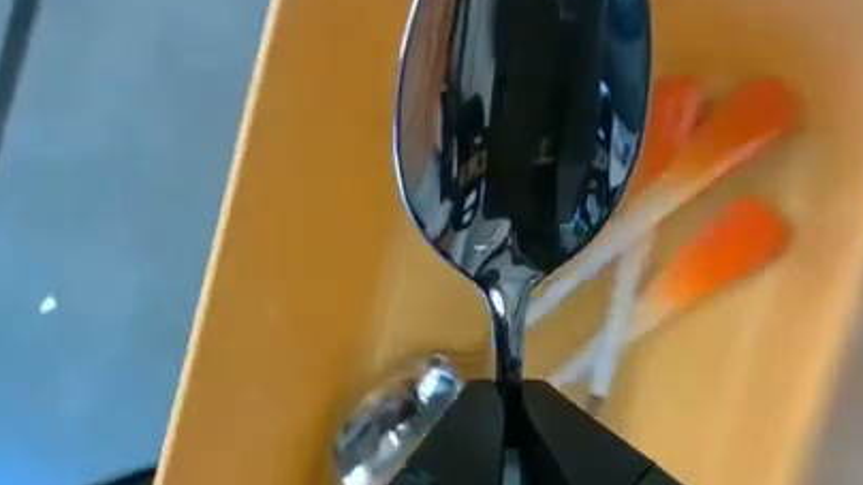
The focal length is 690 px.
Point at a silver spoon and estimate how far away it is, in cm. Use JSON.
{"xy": [526, 99], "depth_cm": 9.8}
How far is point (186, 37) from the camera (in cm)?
26.9
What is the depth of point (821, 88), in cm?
17.3
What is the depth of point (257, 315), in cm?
18.1
